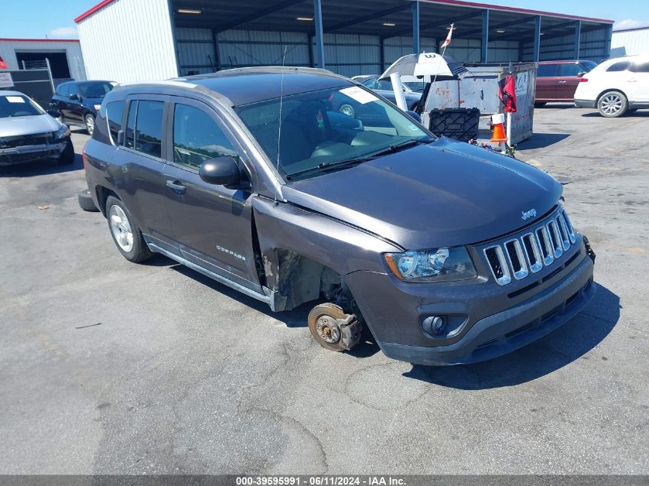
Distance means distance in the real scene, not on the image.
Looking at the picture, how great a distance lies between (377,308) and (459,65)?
387 inches

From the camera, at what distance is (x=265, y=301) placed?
3.96m

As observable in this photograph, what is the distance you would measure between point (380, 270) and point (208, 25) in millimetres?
26591

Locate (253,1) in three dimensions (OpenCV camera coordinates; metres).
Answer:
(-2.86, -9.72, 21.68)

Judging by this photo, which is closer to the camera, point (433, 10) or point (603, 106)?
point (603, 106)

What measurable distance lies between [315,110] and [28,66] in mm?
44479

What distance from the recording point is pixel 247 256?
12.8 ft

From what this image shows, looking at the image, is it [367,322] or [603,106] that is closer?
[367,322]

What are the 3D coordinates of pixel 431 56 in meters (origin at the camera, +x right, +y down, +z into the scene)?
(2.14, -3.73, 10.80)

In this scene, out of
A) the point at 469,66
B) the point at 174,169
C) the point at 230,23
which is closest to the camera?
the point at 174,169

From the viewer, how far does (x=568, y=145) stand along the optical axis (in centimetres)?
1193

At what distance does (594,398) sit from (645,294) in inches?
64.8

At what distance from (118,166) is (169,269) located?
118 centimetres

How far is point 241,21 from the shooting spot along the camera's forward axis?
82.9ft

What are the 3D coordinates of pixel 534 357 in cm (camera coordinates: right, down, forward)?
(136, 75, 350)

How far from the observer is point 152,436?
307cm

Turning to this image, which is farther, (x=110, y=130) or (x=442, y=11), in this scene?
(x=442, y=11)

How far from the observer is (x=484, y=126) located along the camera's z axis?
452 inches

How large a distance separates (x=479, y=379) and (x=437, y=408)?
399mm

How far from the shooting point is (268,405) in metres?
3.28

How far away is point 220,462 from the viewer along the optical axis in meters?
2.83

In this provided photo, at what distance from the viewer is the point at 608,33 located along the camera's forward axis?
4179cm

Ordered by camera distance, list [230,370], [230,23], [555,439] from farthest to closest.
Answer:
[230,23], [230,370], [555,439]
